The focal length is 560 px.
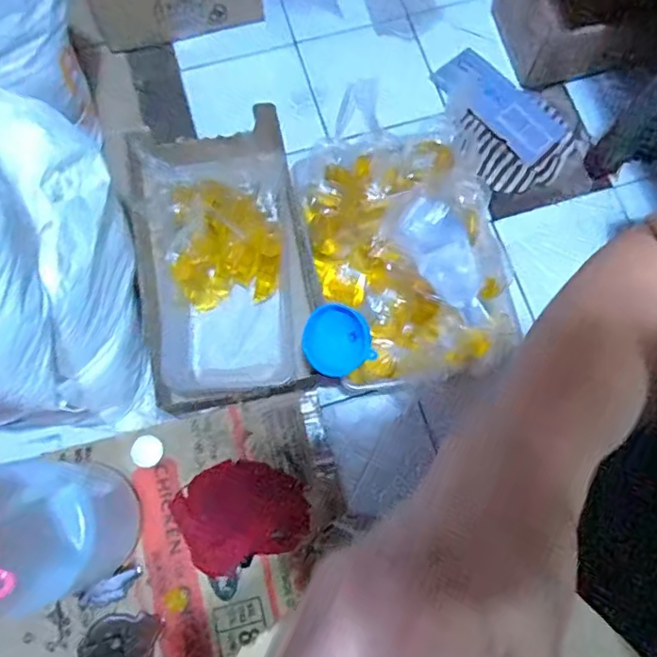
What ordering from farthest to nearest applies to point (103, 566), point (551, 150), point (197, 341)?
point (551, 150)
point (197, 341)
point (103, 566)

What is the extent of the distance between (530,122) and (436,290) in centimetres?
42.9

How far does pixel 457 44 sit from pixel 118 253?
2.174 ft

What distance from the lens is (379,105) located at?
0.89 metres

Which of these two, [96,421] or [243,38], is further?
[243,38]

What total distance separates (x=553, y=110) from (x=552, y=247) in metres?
0.24

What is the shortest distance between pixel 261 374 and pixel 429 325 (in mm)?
242

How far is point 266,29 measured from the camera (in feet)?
3.07

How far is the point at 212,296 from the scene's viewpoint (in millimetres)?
798

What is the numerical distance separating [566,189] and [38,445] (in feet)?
2.83

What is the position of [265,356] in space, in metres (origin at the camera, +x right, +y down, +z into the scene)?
(-0.089, 0.040, 0.792)

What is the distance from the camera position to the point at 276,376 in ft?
2.57

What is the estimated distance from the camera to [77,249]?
1.950 ft

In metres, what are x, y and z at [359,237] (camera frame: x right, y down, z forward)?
(0.043, -0.128, 0.785)

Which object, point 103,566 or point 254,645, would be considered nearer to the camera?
point 254,645

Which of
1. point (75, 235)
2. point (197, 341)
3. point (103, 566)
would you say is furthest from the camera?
point (197, 341)

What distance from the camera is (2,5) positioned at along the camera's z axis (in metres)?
0.61

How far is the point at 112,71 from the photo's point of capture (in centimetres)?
92.0

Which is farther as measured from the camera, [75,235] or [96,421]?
[96,421]

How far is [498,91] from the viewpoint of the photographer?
3.006 ft

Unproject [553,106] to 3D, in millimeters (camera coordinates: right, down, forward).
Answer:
(363, -357, 907)

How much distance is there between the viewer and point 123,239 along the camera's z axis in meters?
0.71

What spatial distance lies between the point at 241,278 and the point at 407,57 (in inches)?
18.83
